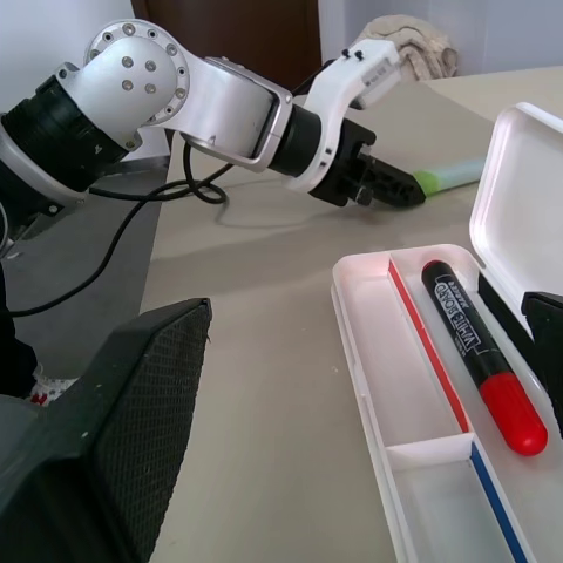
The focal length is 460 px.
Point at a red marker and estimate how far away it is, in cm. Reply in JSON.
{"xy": [521, 427], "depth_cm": 19.4}
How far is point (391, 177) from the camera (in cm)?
36.0
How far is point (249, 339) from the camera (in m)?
0.28
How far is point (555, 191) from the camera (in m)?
0.22
